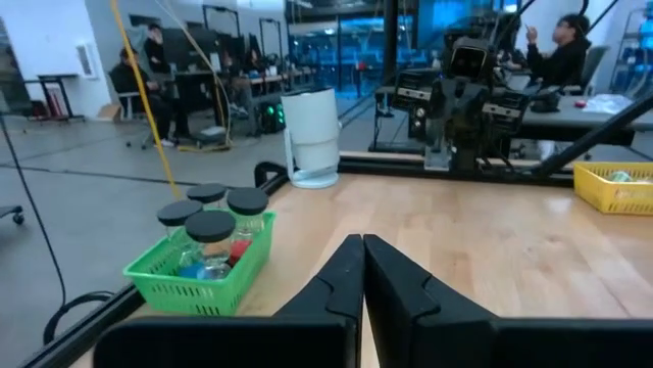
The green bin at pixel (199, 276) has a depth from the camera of 33.4cm.
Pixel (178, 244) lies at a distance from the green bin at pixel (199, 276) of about 6.5cm.
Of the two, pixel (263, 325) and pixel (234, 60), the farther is pixel (234, 60).
